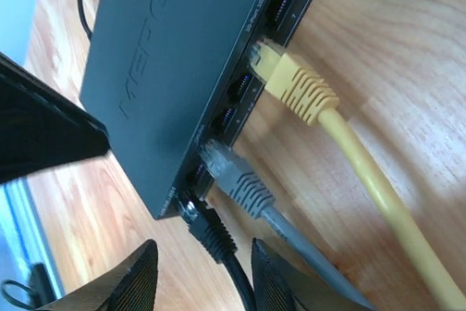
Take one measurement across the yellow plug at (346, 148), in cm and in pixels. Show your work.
Actual size ~ 9.6 cm
Endpoints: (260, 42), (462, 291)
Size in pixels = sqrt((462 - 260)**2 + (291 - 42)**2) = 321 px
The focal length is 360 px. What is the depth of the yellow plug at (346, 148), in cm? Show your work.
Distance = focal length * actual size / size in pixels = 360 * 9.6 / 321 = 10.8 cm
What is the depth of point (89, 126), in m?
0.145
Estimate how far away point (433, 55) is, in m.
0.097
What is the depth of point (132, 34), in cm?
15.9
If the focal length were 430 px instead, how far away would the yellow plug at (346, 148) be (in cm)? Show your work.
Distance = focal length * actual size / size in pixels = 430 * 9.6 / 321 = 12.9 cm
